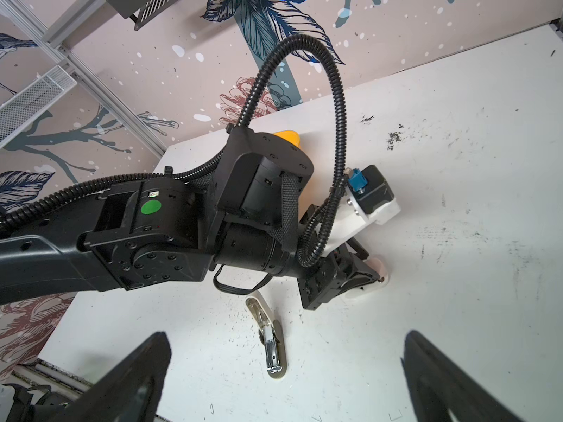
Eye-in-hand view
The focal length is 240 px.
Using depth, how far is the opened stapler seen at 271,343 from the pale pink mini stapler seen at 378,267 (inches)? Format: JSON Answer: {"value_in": 6.9}
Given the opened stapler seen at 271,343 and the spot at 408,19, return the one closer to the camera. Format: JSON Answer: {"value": "opened stapler seen at 271,343"}
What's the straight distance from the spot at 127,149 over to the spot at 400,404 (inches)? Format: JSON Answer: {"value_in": 40.7}
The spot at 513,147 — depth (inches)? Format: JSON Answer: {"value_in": 13.6}
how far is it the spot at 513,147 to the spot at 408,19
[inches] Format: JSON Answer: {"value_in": 13.9}
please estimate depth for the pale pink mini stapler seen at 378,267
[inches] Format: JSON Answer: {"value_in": 12.2}
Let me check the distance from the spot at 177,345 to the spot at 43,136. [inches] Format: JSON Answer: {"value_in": 27.9}
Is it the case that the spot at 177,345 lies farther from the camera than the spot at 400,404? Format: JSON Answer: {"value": true}
